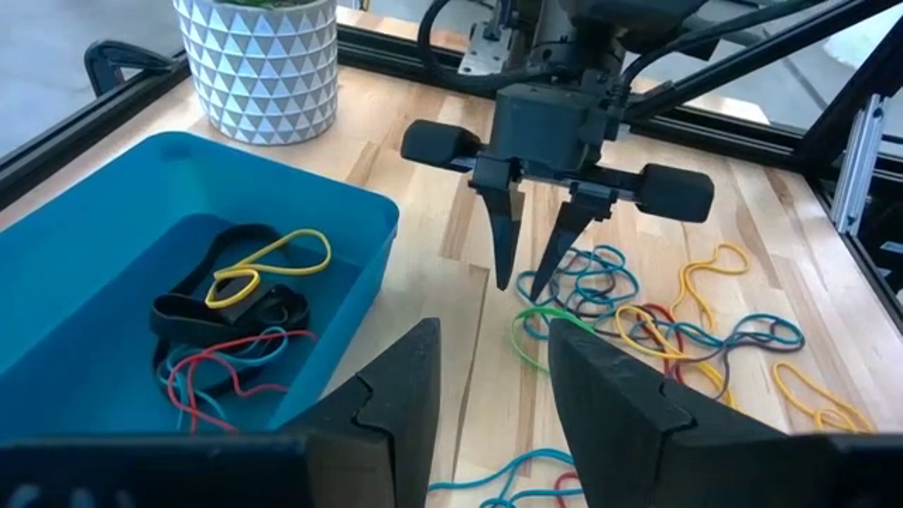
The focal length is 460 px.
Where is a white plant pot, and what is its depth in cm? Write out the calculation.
Pixel: (261, 51)
Edge pixels: (192, 72), (336, 72)
Apparent size = 336 − 192 = 144 px
Real size ≈ 12.2 cm
Distance from the camera = focal length × real size ÷ apparent size = 460 × 12.2 ÷ 144 = 39.0 cm
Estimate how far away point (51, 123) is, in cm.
170.6
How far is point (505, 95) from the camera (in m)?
0.229
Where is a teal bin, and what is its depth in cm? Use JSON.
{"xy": [102, 251], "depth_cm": 29.5}
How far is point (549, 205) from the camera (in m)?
0.439
